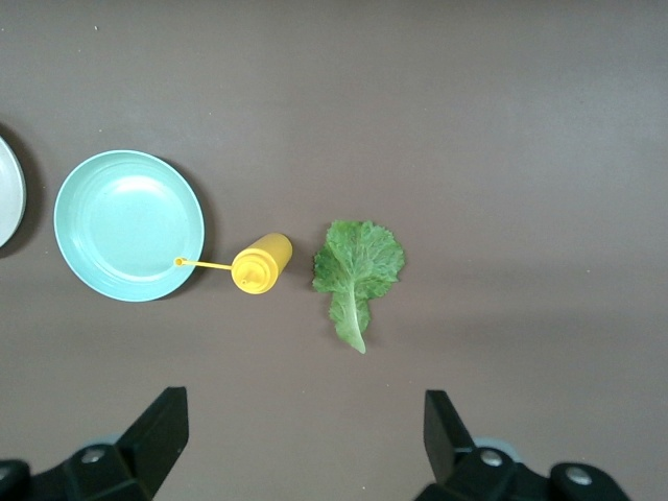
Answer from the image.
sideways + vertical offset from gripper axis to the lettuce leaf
right: 0.043 m and up: 0.003 m

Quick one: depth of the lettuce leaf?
0.529 m

